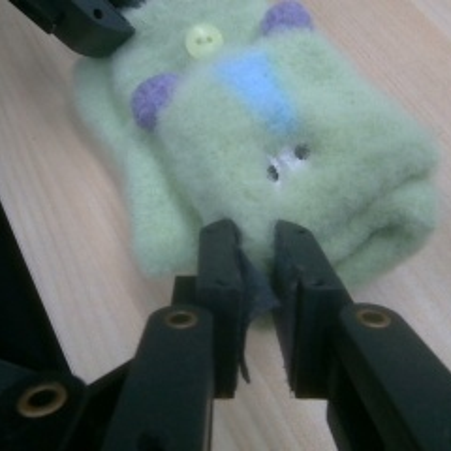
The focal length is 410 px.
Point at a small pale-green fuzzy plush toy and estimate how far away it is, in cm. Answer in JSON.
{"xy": [248, 132], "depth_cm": 10.6}
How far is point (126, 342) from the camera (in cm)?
13.4
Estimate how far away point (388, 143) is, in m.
0.105
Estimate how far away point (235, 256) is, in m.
0.079
